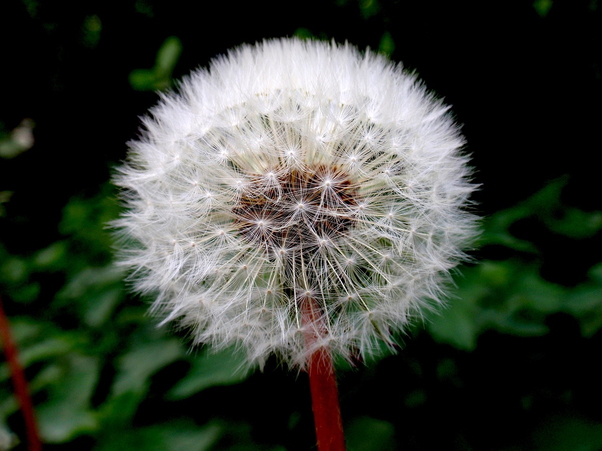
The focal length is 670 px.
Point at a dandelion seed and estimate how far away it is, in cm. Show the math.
Pixel: (296, 200)
Edge pixels: (117, 227), (469, 176)
Size in pixels = √((469 - 117)² + (227 - 176)²) = 356 px
True size ≈ 4.3 cm
Depth = focal length × true size / size in pixels = 670 × 4.3 / 356 = 8.1 cm
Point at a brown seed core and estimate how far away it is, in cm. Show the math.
Pixel: (296, 208)
Edge pixels: (234, 221), (357, 195)
Size in pixels = √((357 - 234)² + (221 - 195)²) = 126 px
True size ≈ 1.5 cm
Depth = focal length × true size / size in pixels = 670 × 1.5 / 126 = 8.0 cm
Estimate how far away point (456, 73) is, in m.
0.112
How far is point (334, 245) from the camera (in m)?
0.079
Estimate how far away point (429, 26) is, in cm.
11.1
